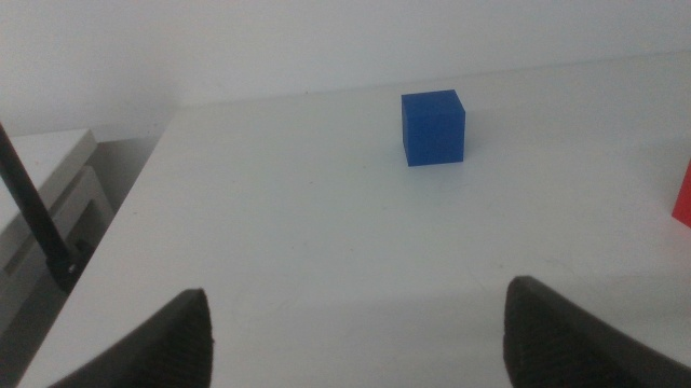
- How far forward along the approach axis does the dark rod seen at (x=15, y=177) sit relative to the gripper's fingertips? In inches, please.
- Around 12.6 inches forward.
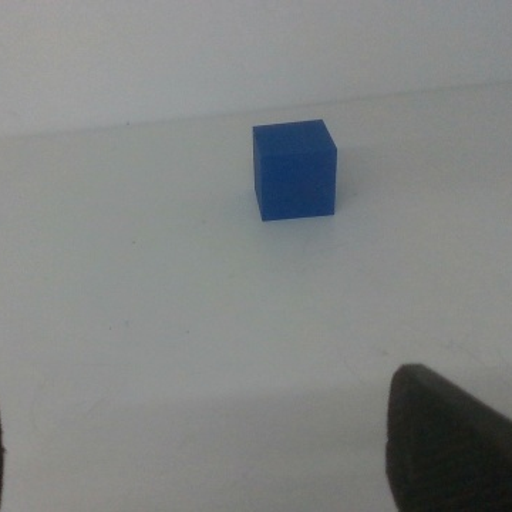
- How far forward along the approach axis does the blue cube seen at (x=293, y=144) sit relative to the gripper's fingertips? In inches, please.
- Around 12.7 inches forward.
